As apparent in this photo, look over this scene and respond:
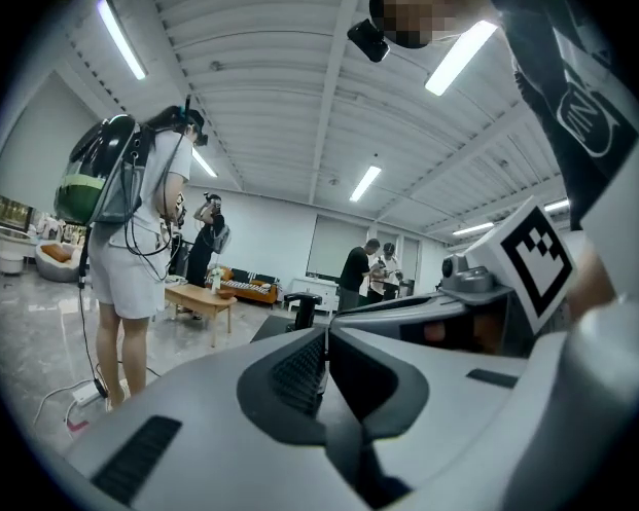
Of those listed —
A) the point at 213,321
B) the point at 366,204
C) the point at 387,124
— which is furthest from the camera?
the point at 366,204

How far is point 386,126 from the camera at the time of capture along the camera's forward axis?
160.2 centimetres

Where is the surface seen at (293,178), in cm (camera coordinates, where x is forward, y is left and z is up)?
(324.9, 58.0, 172.7)

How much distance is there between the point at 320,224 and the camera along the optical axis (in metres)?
4.198

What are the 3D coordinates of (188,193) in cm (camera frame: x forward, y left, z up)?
(356.7, 377.7, 176.8)

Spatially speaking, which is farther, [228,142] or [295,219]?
[295,219]

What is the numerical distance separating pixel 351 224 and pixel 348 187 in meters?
1.254

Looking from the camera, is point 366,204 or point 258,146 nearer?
point 258,146

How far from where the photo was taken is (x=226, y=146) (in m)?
2.358

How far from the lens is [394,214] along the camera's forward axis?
3.815 m

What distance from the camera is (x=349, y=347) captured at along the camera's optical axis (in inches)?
3.17

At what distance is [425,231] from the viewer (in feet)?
13.337

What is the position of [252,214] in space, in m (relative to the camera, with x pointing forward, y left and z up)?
(3.899, 1.782, 1.093)

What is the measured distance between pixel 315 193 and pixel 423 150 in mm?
2582

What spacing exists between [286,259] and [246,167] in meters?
2.398

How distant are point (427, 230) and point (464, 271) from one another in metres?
5.007

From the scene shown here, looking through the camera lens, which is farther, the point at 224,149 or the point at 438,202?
the point at 438,202

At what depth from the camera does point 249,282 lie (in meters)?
3.596

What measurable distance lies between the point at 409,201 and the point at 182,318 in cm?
444.4

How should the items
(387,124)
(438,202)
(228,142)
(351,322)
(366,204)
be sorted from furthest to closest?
1. (366,204)
2. (438,202)
3. (228,142)
4. (387,124)
5. (351,322)

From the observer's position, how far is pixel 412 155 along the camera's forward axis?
1.955 metres

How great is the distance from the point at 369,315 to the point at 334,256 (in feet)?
13.435

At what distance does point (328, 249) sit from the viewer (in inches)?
164.47
